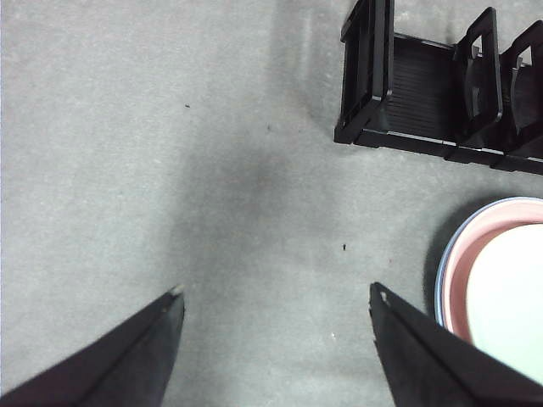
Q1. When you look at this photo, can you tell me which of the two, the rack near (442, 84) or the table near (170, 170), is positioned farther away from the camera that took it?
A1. rack

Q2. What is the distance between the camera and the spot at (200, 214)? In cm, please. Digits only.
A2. 31

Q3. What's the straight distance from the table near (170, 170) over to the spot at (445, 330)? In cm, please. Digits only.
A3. 27

